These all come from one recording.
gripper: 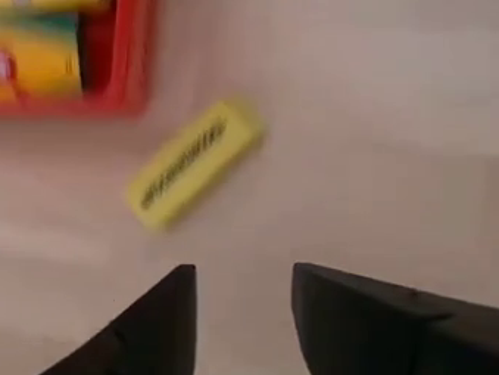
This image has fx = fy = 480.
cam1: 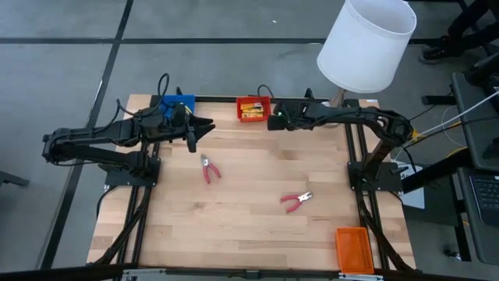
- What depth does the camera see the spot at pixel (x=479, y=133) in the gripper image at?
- 17.9 cm.
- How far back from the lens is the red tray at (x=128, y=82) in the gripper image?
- 17.6 cm.
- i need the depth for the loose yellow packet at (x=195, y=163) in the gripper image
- 18.3 cm.
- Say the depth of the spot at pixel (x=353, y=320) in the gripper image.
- 7.5 cm.
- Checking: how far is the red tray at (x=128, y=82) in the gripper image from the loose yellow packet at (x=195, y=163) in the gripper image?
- 3.9 cm.
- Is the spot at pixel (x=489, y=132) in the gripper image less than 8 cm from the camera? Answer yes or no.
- No.
